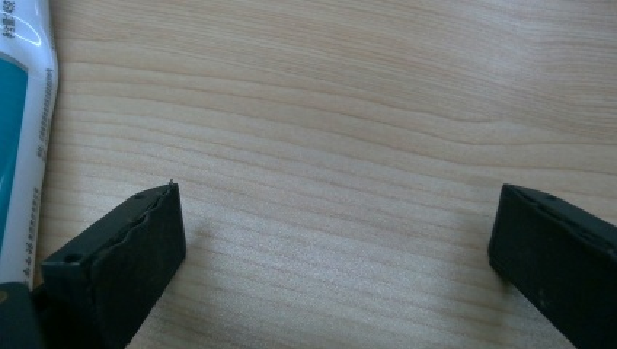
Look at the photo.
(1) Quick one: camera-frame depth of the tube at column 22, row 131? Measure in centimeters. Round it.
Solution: 10 centimeters
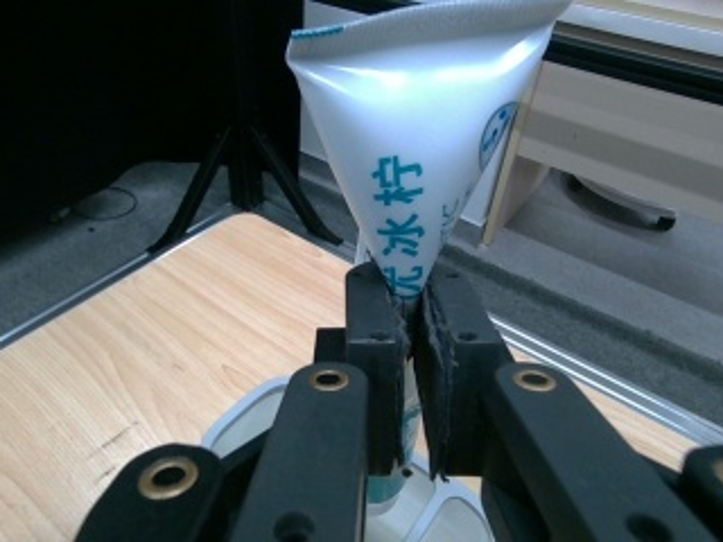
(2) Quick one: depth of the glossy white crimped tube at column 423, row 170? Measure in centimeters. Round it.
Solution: 8 centimeters
